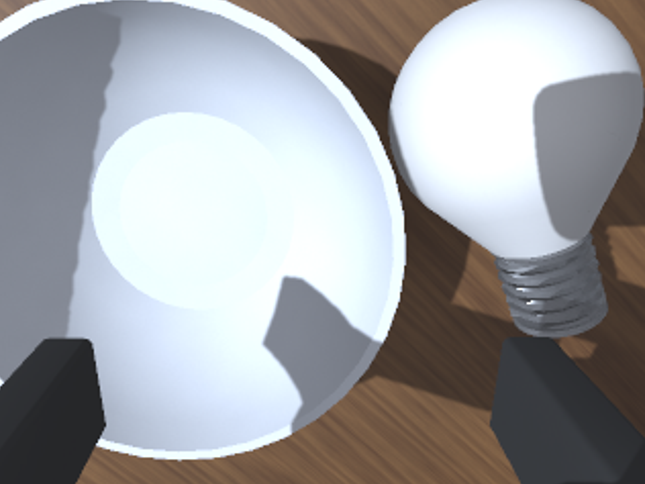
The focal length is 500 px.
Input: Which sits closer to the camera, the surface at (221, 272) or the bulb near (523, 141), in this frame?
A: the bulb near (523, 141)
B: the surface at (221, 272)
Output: A: the bulb near (523, 141)
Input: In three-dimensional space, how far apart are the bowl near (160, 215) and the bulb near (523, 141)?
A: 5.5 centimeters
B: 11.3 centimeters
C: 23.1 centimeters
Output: B: 11.3 centimeters
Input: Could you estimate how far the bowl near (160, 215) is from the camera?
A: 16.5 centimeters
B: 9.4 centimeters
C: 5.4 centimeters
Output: A: 16.5 centimeters
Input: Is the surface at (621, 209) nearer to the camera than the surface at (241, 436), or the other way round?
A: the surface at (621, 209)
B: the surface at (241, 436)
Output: B: the surface at (241, 436)
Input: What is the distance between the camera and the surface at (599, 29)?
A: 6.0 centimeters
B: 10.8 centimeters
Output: B: 10.8 centimeters
